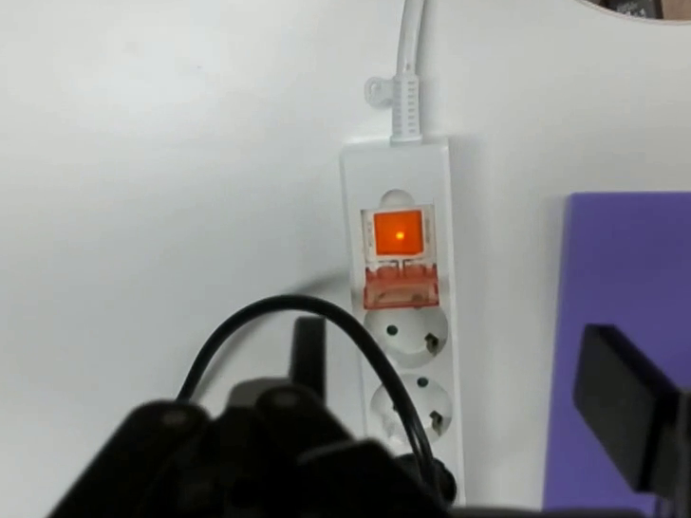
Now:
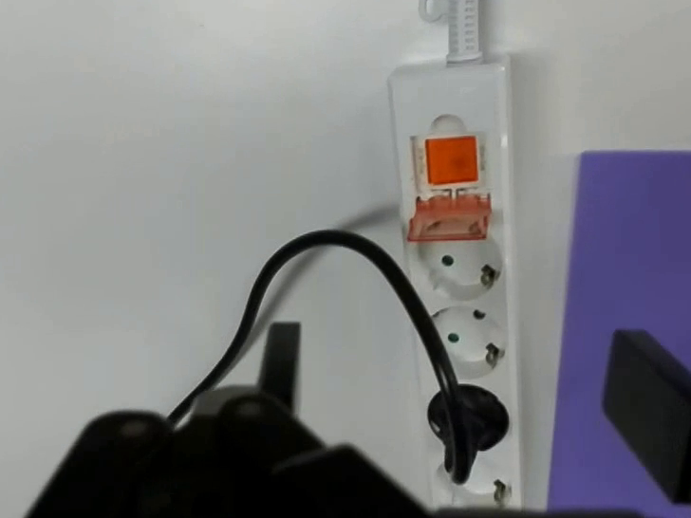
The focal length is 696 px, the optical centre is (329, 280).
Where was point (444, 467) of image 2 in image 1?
out of view
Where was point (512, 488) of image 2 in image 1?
out of view
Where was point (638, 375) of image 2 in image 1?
on the gripper
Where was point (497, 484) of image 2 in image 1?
out of view
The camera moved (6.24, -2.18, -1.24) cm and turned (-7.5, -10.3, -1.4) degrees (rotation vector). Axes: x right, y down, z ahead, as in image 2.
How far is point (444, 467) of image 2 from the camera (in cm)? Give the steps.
In image 1: out of view, so can't triangulate
Depth by eye ≈ 38.2 cm
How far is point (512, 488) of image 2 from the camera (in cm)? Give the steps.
In image 1: out of view, so can't triangulate
Depth by eye ≈ 37.0 cm
